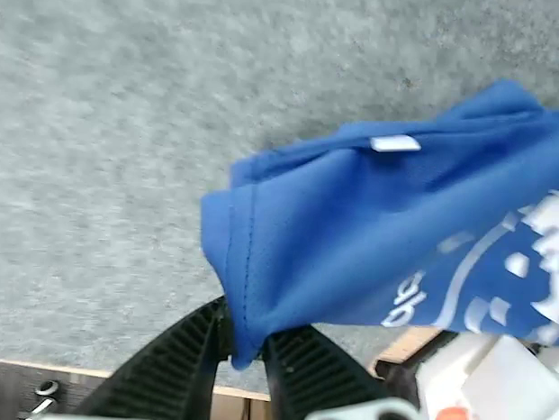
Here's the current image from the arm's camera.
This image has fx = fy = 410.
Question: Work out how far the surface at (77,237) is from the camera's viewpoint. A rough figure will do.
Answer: 21 centimeters

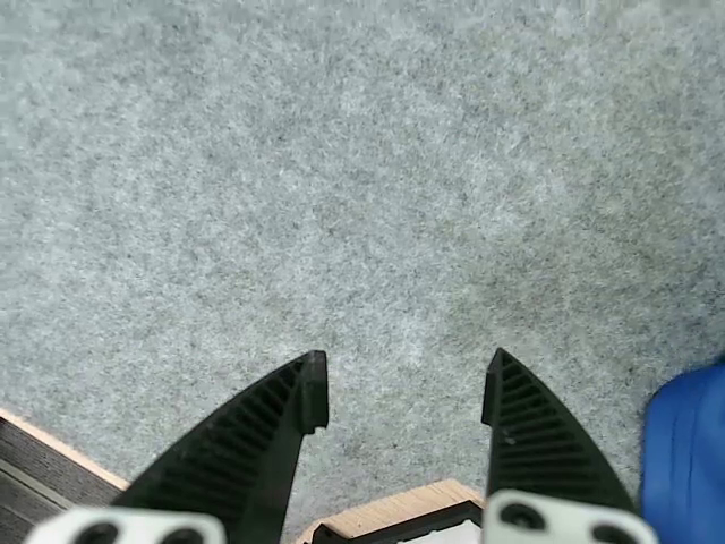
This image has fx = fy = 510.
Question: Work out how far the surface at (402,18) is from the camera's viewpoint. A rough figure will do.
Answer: 17 centimeters

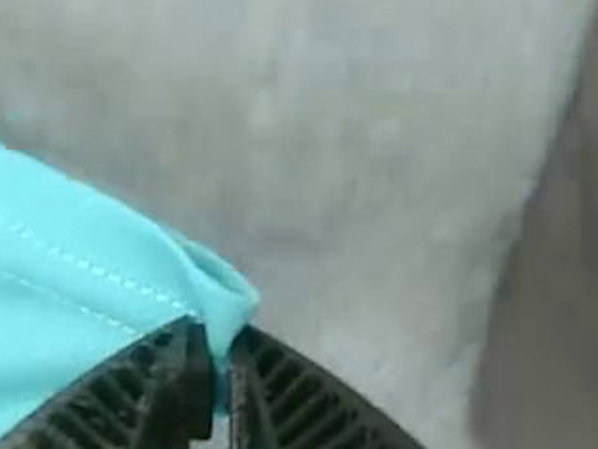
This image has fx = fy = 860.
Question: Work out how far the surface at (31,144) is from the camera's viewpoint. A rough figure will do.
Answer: 20 centimeters

